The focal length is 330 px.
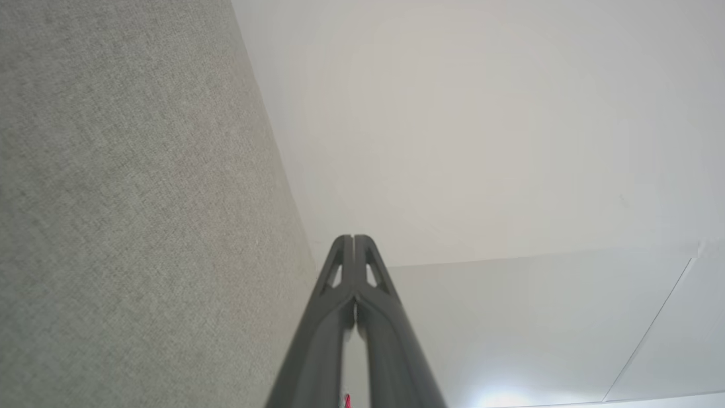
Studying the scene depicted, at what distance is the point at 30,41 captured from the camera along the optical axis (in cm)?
11.6

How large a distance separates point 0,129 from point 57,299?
69 millimetres

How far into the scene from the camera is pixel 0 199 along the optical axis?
105mm

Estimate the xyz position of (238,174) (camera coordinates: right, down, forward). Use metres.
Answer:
(-0.108, -0.026, 0.273)

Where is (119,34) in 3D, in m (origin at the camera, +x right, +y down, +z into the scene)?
(-0.132, -0.092, 0.161)

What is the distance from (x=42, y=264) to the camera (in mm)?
118

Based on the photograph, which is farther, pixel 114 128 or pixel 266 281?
pixel 266 281

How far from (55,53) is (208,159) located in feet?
0.365

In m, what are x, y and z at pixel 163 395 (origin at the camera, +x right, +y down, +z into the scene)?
(-0.111, 0.107, 0.175)

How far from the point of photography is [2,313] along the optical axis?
105 mm

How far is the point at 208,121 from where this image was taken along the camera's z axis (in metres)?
0.235

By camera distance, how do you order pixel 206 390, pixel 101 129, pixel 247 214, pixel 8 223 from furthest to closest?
pixel 247 214 → pixel 206 390 → pixel 101 129 → pixel 8 223

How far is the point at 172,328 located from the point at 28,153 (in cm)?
11.6

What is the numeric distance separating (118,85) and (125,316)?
0.389 feet

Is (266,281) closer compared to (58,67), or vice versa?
(58,67)

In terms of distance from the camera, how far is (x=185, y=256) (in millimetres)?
197

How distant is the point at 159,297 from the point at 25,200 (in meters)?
0.082

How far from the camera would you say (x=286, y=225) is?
384 mm

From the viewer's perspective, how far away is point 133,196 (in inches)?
6.39

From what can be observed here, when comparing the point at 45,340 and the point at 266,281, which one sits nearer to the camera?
the point at 45,340

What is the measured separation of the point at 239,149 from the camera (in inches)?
11.10

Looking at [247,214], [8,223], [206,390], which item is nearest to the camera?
[8,223]
